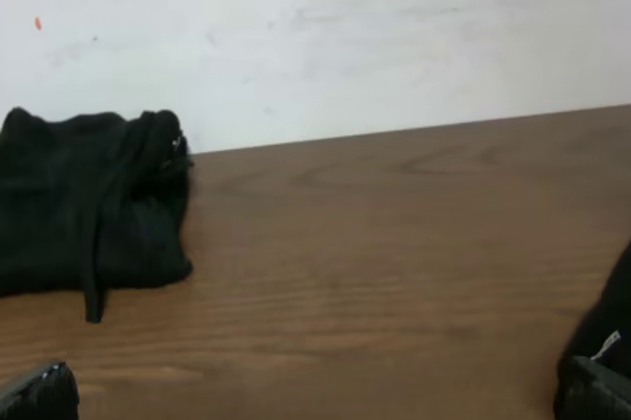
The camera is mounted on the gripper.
[INFO] the dark cloth at 52,213 L-R distance from jaws: 21 cm left
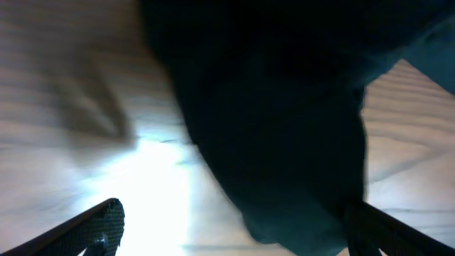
[INFO] the dark cloth at 306,39 L-R distance from jaws: 4 cm right
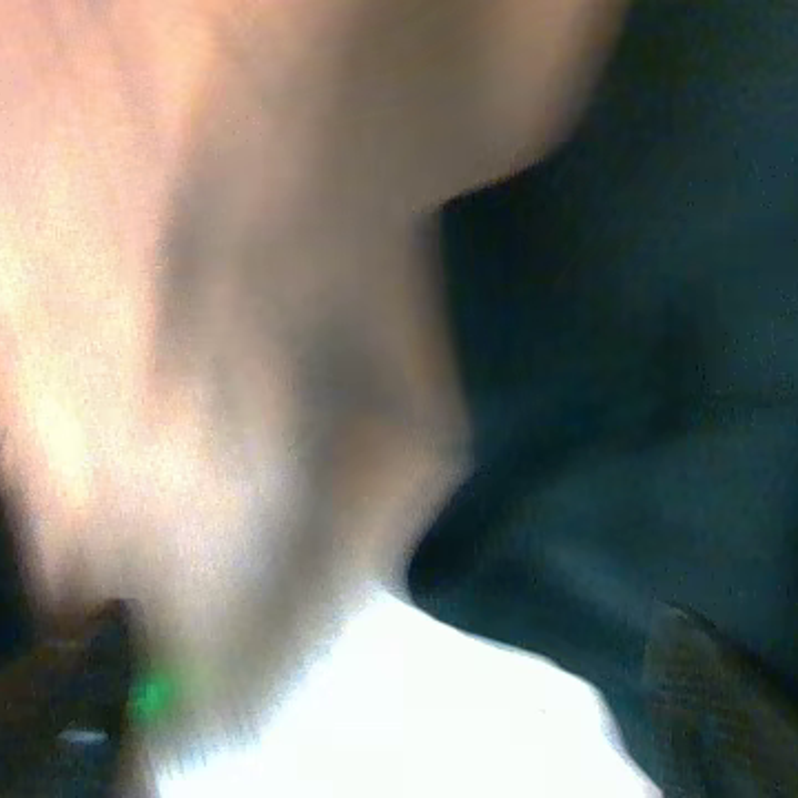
[INFO] the dark cloth at 781,289 L-R distance from jaws: 8 cm right
